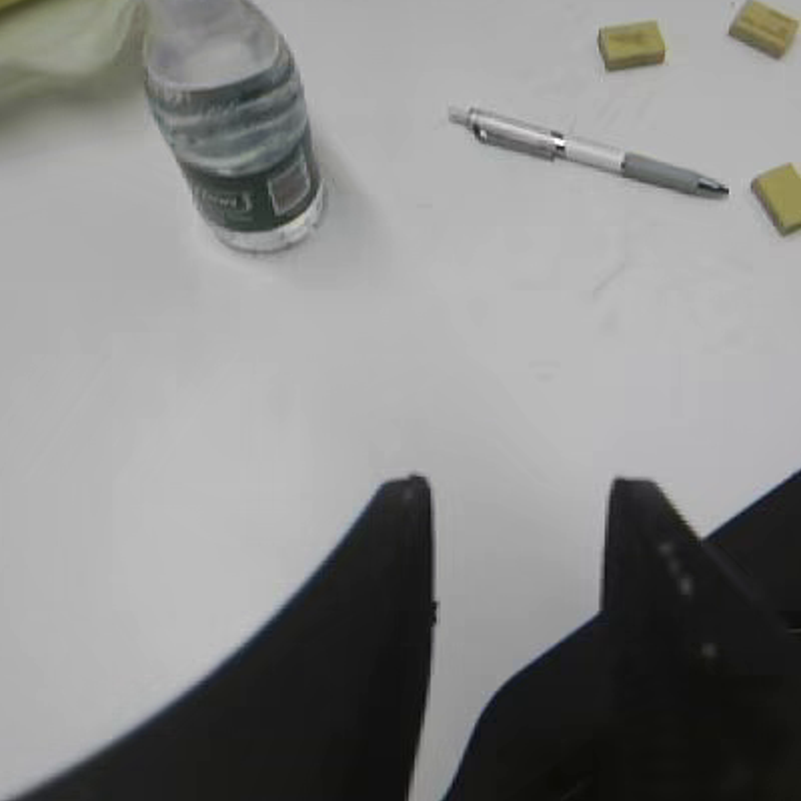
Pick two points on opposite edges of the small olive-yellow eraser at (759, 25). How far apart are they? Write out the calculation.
Actual size: about 3.3 cm
Opposite edges: (737, 14), (792, 42)
Size in the image = sqrt((792 - 737)^2 + (42 - 14)^2) = 62 px
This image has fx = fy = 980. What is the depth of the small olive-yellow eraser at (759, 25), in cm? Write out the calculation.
Distance = focal length * actual size / size in the image = 980 * 3.3 / 62 = 52.2 cm
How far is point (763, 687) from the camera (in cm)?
7.5
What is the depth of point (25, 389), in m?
0.445
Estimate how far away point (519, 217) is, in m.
0.494
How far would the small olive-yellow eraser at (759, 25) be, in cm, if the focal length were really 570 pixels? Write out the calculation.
Distance = focal length * actual size / size in the image = 570 * 3.3 / 62 = 30.3 cm
